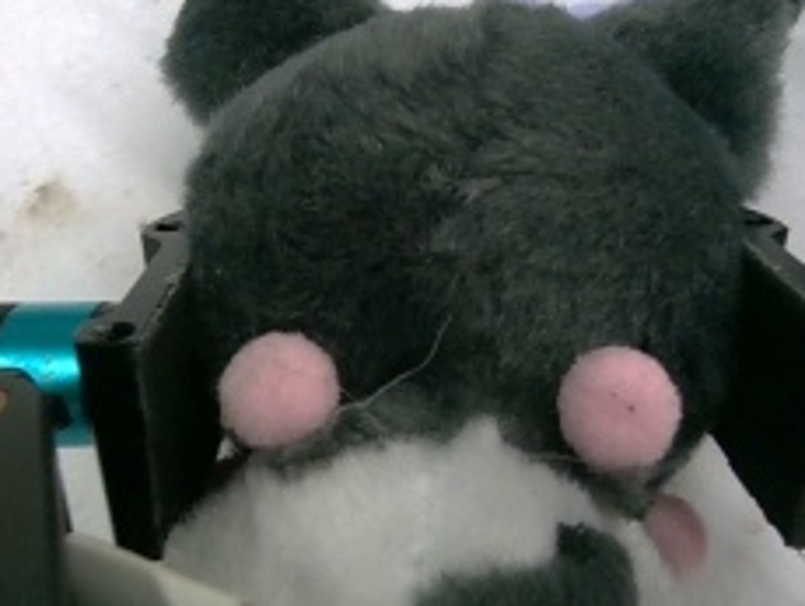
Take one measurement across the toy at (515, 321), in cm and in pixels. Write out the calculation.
Physical size ≈ 5.8 cm
Endpoints: (192, 292), (729, 341)
Size in pixels = √((729 − 192)² + (341 − 292)²) = 539 px
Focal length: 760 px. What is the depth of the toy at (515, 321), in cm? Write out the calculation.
Distance from the camera = focal length × physical size ÷ size in pixels = 760 × 5.8 ÷ 539 = 8.2 cm
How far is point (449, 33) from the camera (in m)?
0.079
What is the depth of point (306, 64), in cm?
8.1
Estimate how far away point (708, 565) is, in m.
0.102
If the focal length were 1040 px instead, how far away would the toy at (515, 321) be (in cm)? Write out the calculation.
Distance from the camera = focal length × physical size ÷ size in pixels = 1040 × 5.8 ÷ 539 = 11.2 cm
